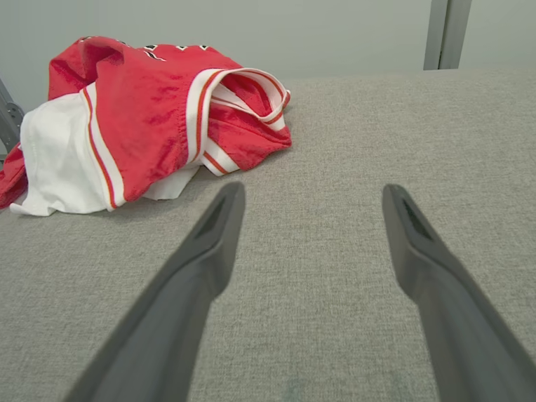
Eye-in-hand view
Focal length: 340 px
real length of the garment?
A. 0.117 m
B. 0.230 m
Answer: B
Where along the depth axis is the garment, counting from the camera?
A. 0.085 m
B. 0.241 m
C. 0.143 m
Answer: B
